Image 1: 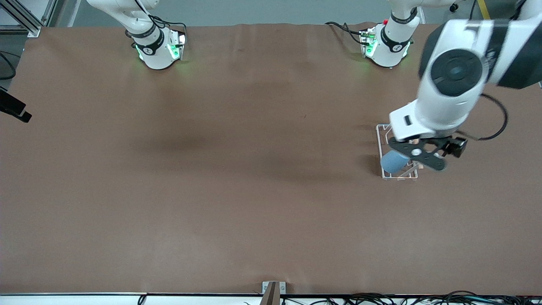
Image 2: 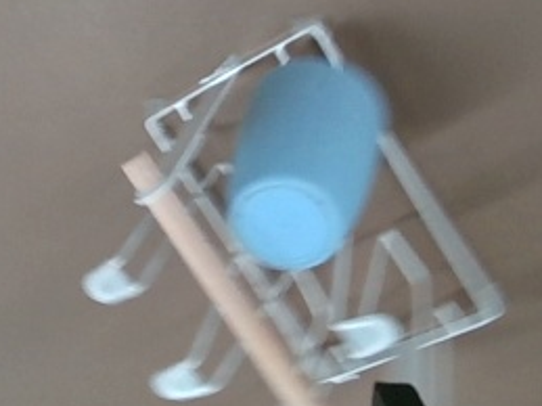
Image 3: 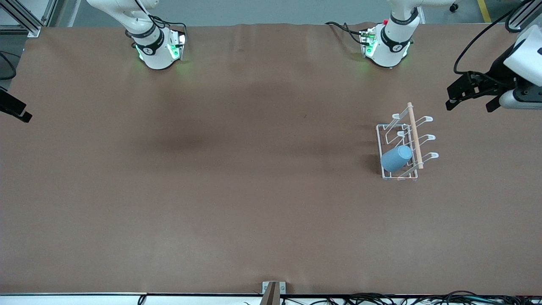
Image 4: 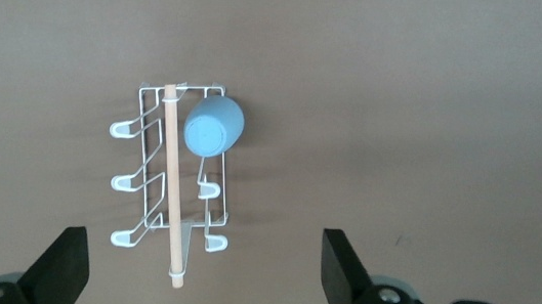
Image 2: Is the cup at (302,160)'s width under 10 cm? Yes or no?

yes

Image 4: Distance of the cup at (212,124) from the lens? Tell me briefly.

48.0 cm from the camera.

